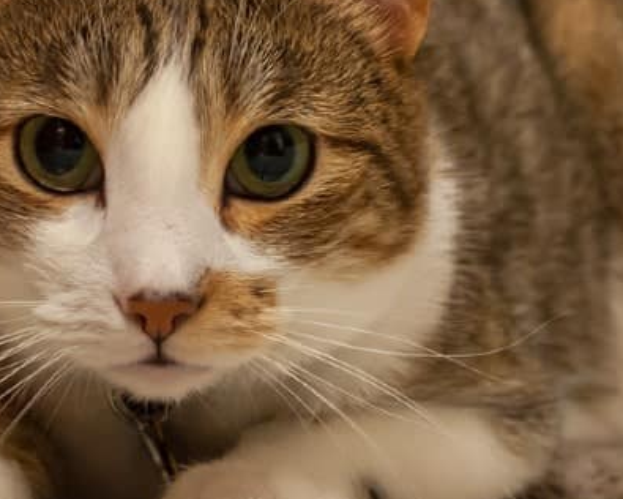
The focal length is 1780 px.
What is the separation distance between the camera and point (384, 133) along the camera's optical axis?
3.86 feet

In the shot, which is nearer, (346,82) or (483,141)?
(346,82)

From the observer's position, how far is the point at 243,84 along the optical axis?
1.08 metres

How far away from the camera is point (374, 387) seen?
120 centimetres

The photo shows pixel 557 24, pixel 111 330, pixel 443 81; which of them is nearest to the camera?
pixel 111 330

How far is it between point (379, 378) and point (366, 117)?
0.18 m

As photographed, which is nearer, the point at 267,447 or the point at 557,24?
the point at 267,447

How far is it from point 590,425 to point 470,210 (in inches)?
16.0

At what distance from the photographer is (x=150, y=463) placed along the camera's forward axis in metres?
1.24

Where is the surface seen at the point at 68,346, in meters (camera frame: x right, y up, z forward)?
(-0.14, -0.06, 1.04)

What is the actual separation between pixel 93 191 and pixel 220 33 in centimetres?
13

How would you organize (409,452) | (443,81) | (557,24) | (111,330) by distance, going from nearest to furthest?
1. (111,330)
2. (409,452)
3. (443,81)
4. (557,24)

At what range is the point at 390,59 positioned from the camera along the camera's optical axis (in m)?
1.22

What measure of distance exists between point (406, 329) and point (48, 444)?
0.84 ft

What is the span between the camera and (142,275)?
98 centimetres

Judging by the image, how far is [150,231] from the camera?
1.00m

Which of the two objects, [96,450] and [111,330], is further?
[96,450]

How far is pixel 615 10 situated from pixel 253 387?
0.82 meters

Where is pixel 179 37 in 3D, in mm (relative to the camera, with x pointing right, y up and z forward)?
(-82, 130, 1090)

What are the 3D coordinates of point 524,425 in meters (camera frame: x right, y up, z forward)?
(0.15, -0.13, 1.30)

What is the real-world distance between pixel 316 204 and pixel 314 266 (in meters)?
0.04

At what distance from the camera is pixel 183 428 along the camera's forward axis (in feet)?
3.95

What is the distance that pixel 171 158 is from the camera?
1033 mm
